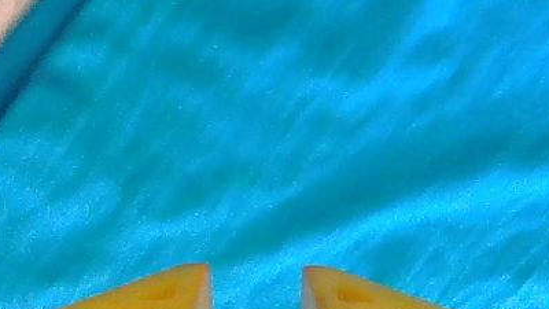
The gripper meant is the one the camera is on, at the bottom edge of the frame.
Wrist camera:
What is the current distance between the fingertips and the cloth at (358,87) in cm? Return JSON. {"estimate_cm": 9.6}
